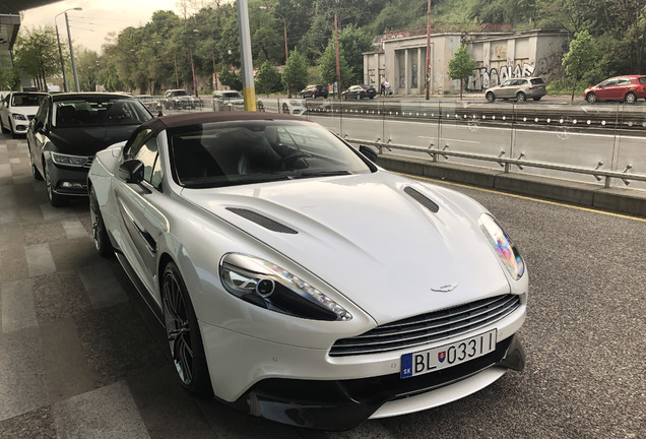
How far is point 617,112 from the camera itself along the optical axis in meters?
8.11

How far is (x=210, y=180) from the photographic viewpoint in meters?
3.49

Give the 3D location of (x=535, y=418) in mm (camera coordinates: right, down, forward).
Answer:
(1071, 999, 2633)

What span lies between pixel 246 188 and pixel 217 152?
0.53 m

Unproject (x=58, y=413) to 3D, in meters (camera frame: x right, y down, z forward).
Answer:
(-1.40, 1.02, 2.77)

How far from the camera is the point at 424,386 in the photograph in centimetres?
226

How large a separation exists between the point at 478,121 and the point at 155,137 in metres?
8.10

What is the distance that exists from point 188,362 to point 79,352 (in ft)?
3.69

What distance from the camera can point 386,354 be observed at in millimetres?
2172

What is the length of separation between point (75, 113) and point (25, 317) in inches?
213

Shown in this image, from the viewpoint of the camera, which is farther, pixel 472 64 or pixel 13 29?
pixel 472 64

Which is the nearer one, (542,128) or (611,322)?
(611,322)

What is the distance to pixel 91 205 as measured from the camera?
5523 mm

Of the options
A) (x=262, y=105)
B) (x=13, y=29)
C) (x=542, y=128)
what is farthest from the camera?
(x=13, y=29)

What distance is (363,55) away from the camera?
250 ft

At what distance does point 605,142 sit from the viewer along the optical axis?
793cm

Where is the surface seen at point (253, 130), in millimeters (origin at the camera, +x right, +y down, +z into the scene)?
(-535, -683, 4020)

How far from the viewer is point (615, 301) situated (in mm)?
4098

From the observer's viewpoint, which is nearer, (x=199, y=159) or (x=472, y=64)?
(x=199, y=159)

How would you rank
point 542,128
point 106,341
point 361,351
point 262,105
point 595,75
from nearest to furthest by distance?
1. point 361,351
2. point 106,341
3. point 542,128
4. point 262,105
5. point 595,75

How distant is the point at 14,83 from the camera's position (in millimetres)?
67312

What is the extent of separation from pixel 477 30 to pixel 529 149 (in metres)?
65.2

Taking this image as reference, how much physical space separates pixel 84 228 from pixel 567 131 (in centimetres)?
770
